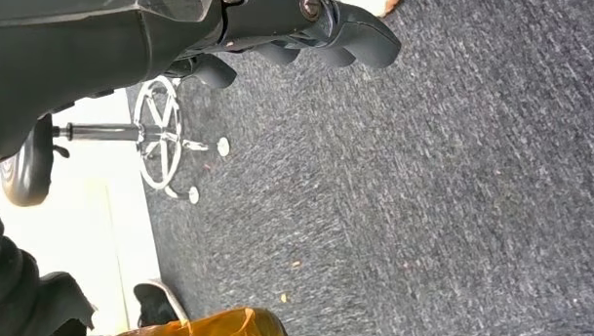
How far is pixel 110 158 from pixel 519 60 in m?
1.340

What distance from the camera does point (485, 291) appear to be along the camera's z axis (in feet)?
1.866

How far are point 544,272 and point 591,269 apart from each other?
48 mm

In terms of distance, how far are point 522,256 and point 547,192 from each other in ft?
0.280

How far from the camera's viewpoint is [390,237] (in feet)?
2.210

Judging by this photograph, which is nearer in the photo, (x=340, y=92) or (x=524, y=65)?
(x=524, y=65)

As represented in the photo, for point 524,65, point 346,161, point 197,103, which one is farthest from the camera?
point 197,103

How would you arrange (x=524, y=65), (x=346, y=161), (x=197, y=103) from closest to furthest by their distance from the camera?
(x=524, y=65)
(x=346, y=161)
(x=197, y=103)

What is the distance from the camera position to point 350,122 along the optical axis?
733 mm

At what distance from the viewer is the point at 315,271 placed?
0.789 metres

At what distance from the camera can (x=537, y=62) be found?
523 millimetres

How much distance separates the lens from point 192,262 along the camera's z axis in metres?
1.110

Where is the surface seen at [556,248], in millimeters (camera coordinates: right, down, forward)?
(306, 95, 509)

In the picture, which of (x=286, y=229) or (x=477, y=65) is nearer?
(x=477, y=65)

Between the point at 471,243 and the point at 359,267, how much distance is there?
20.0 centimetres

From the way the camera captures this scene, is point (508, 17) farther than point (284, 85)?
No

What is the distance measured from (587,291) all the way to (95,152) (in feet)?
4.693

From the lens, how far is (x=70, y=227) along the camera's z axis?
134.5 cm

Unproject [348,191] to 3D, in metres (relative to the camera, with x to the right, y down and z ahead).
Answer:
(0.088, 0.041, 0.734)

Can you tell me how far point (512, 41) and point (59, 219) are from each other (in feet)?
4.432

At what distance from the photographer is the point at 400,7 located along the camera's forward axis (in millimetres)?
661

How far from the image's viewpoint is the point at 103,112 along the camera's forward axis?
4.653 ft

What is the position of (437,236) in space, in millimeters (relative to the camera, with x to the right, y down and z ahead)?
(202, 99, 616)
